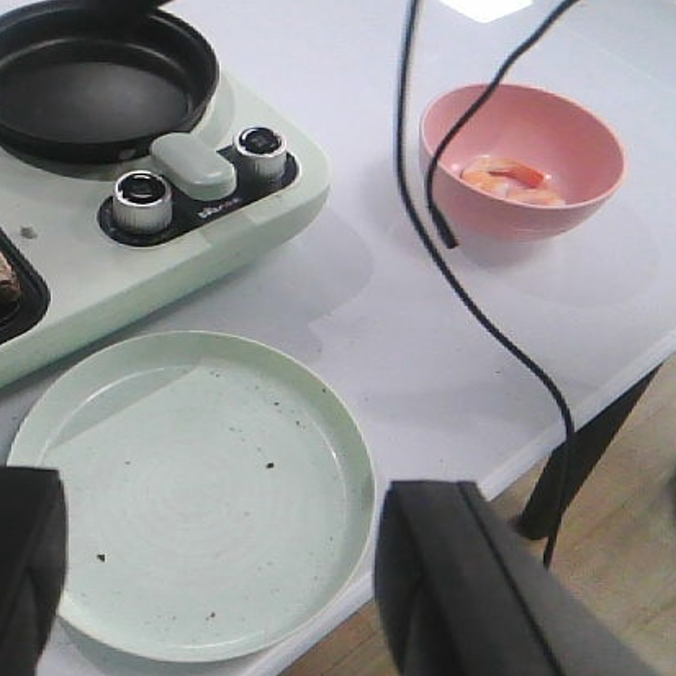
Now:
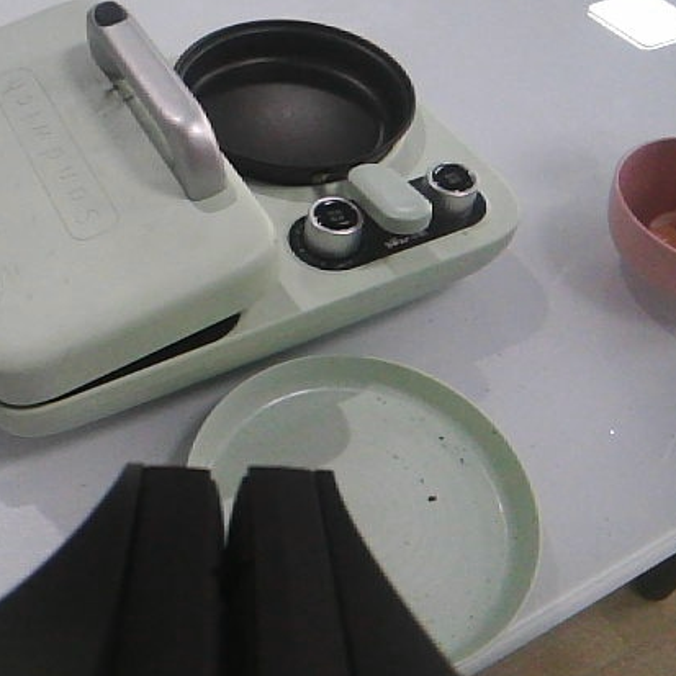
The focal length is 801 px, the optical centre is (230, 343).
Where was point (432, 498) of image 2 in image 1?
[271, 465]
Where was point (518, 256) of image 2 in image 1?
[342, 215]
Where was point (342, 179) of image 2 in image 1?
[148, 152]
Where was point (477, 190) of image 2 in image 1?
[286, 151]
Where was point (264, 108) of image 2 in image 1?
[66, 89]
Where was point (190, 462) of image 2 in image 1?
[12, 464]
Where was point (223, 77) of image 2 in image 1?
[21, 61]
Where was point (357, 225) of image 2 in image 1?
[165, 196]
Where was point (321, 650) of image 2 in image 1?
on the gripper
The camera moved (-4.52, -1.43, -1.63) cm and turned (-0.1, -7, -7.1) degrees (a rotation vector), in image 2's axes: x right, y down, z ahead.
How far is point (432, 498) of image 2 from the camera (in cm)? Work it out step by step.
Match in image 1: (271, 465)
Lens distortion: small
Without the rotation = (271, 465) rotated by (0.1, 7, 7.1) degrees = (354, 475)
Shift in x = 354 - 432 = -78 px
Pixels from centre = 354 - 230 = 124 px
Depth = (focal length * move right - pixels from centre * move ahead) / shift = (801 * (-4.52) - 124 * (-1.63)) / (-78) = (-3620.52 - (-202.12)) / (-78) = -3418.4 / (-78) = 43.8 cm
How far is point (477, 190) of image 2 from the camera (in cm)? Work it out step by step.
Match in image 1: (286, 151)
Lens distortion: small
Without the rotation = (286, 151) rotated by (0.1, 7, 7.1) degrees = (410, 161)
Shift in x = 410 - 477 = -67 px
Pixels from centre = 410 - 230 = 180 px
Depth = (focal length * move right - pixels from centre * move ahead) / shift = (801 * (-4.52) - 180 * (-1.63)) / (-67) = (-3620.52 - (-293.4)) / (-67) = -3327.12 / (-67) = 49.7 cm
